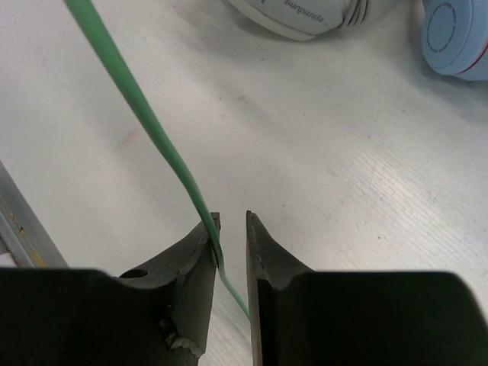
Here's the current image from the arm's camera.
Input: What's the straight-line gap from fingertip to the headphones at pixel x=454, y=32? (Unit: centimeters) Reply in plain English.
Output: Distance from the claw tips to the headphones at pixel x=454, y=32 is estimated at 20.9 cm.
